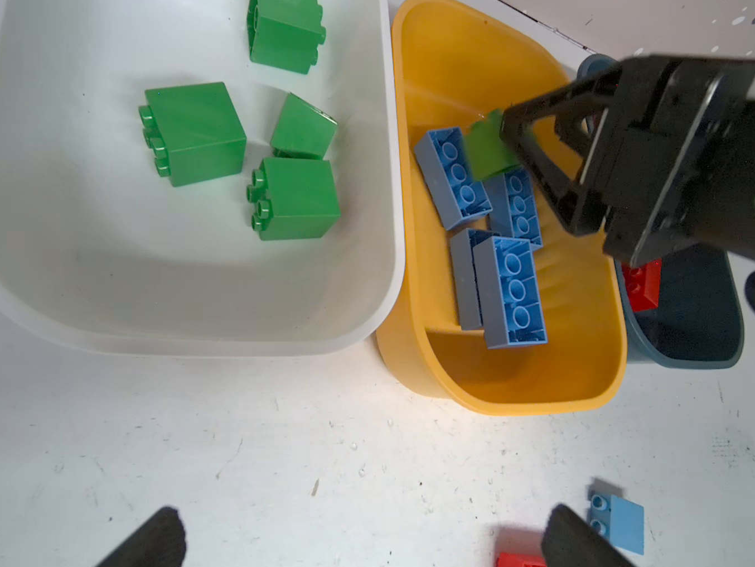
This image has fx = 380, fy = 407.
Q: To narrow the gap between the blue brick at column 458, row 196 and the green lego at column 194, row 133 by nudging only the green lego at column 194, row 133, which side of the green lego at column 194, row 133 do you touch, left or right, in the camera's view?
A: left
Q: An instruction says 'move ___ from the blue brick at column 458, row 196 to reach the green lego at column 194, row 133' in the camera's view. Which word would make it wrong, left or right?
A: right
